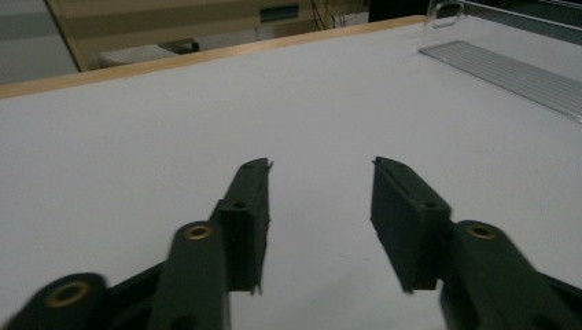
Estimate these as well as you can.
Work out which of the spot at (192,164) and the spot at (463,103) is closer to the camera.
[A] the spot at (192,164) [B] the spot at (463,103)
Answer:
A
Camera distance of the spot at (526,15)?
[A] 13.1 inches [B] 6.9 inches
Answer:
A
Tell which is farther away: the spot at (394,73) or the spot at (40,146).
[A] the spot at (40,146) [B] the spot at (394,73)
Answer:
B
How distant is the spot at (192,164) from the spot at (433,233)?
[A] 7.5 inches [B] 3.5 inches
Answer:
A
